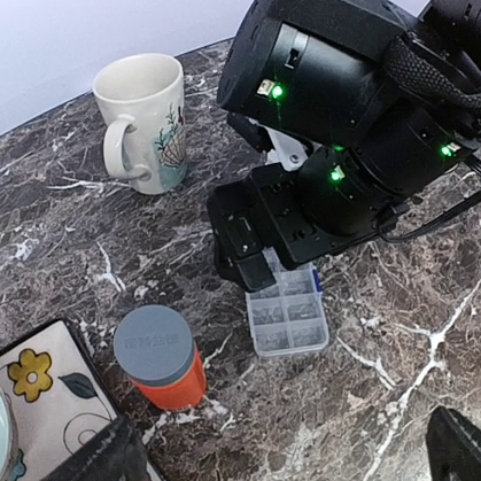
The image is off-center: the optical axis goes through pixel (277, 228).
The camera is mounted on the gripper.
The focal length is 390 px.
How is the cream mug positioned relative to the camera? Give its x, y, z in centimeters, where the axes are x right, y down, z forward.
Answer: (-12.0, -11.1, 33.4)
